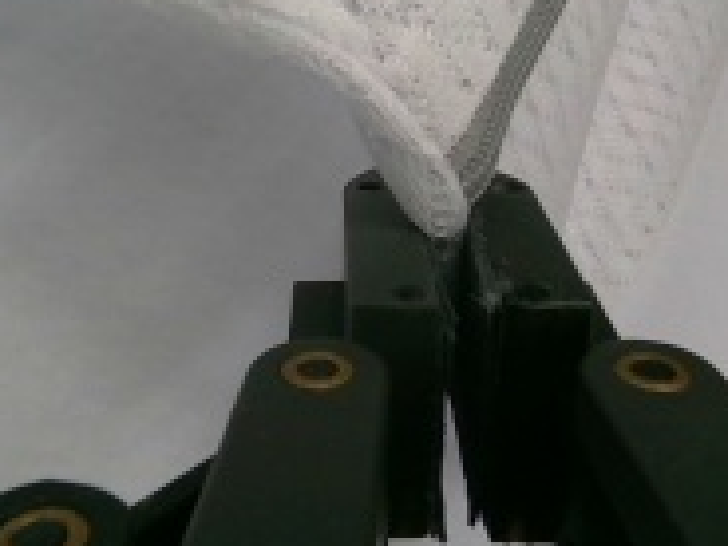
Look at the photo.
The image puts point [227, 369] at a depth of 130 millimetres.
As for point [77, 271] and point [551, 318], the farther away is point [77, 271].
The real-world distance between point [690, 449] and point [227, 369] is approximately 79 millimetres.
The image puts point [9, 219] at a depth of 122 millimetres.
